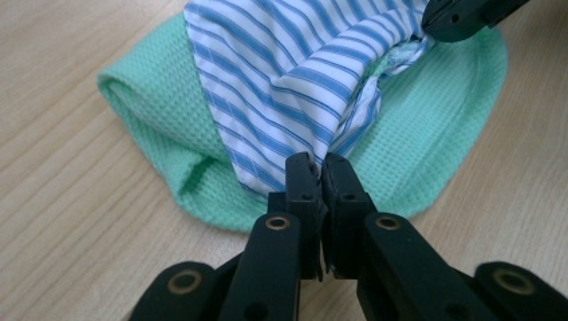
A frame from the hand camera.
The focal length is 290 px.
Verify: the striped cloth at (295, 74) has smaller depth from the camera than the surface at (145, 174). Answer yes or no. Yes.
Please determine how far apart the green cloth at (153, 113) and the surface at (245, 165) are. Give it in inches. 1.8
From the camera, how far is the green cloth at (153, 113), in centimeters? 11.3
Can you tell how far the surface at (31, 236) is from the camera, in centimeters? 11.2
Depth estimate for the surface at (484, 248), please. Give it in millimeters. 115
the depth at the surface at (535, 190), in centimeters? 12.5
